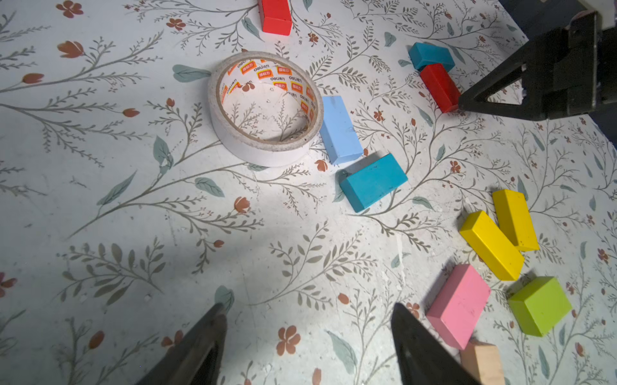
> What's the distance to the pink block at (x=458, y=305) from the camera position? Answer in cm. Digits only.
17.6
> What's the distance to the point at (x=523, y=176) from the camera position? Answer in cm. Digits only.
28.6
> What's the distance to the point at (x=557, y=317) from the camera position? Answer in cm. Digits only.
20.5
